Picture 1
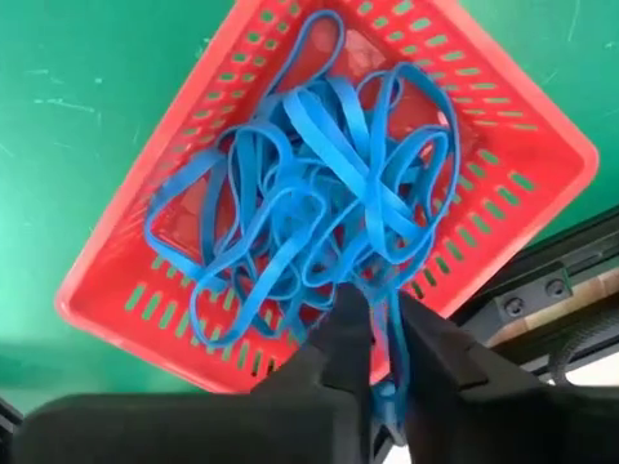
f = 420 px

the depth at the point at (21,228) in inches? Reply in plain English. I'd estimate 7.8 inches.
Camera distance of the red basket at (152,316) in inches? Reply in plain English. I'd say 6.5 inches.
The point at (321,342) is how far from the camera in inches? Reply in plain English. The point at (321,342) sits about 2.9 inches away.
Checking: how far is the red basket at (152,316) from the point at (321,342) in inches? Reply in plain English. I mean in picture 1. I'd say 4.4 inches.
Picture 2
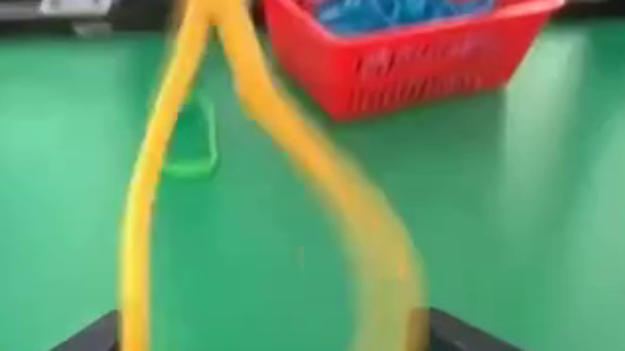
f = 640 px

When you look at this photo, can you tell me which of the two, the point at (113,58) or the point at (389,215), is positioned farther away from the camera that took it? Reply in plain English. My answer is the point at (113,58).
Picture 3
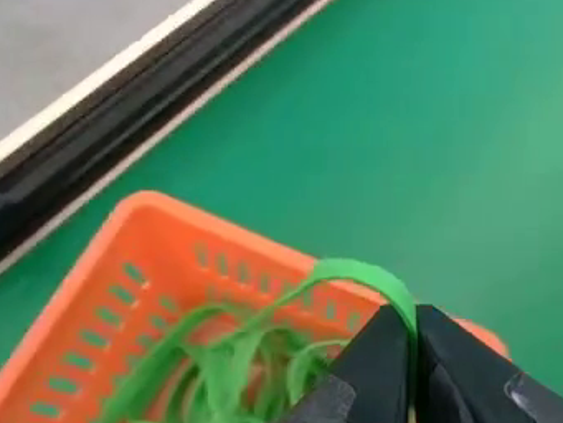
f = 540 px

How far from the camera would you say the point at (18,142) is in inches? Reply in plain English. 9.0 inches, roughly.
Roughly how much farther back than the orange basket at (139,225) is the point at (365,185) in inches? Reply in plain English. My estimate is 2.5 inches.
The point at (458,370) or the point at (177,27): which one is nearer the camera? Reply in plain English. The point at (458,370) is in front.
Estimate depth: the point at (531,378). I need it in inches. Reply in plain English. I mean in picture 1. Somewhere near 2.4 inches.
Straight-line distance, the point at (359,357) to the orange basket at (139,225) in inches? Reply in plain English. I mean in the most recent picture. My estimate is 3.9 inches.
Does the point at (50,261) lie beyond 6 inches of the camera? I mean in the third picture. Yes
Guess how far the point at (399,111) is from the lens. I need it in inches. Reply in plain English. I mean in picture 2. 15.6 inches, roughly.
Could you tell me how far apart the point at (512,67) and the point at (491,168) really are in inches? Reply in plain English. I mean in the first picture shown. About 2.1 inches, straight-line.
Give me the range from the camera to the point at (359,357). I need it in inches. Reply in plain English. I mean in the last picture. Around 3.1 inches.
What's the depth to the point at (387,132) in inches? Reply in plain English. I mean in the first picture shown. Its depth is about 6.5 inches.
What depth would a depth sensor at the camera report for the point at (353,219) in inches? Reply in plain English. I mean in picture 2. Roughly 12.3 inches.
